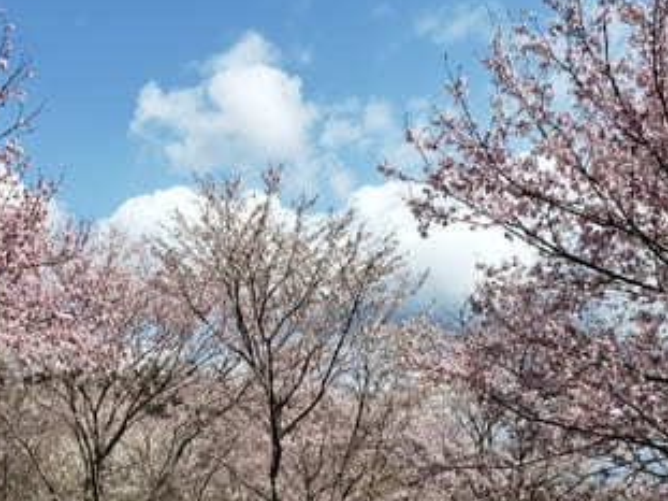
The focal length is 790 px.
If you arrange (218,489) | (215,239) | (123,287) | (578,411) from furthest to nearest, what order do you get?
(218,489)
(123,287)
(215,239)
(578,411)

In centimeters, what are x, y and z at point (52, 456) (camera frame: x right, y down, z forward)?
(-1342, 981, 3548)

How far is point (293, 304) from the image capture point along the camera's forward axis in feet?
56.3

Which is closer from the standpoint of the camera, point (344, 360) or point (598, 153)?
point (598, 153)

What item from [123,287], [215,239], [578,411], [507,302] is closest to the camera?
[578,411]

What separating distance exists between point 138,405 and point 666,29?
613 inches

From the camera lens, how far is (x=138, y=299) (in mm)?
20559

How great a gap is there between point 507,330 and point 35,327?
608 centimetres

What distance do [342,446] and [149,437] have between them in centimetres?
1117

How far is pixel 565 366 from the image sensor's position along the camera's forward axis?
746 centimetres

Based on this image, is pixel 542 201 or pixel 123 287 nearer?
pixel 542 201

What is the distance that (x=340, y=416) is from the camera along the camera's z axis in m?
23.3

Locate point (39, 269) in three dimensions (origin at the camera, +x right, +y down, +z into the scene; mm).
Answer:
(-4216, 265, 10886)

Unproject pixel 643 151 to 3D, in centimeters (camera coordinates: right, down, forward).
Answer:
(268, -83, 743)

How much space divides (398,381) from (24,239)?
1224 centimetres

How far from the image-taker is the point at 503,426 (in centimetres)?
1955

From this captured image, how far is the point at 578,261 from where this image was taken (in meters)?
7.31

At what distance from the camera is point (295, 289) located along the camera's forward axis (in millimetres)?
17190

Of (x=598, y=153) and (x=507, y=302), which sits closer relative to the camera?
(x=598, y=153)

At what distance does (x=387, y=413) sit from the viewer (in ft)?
61.0

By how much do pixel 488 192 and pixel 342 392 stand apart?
14603 millimetres

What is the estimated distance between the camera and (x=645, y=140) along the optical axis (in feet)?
22.5

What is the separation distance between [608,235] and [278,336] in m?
11.2
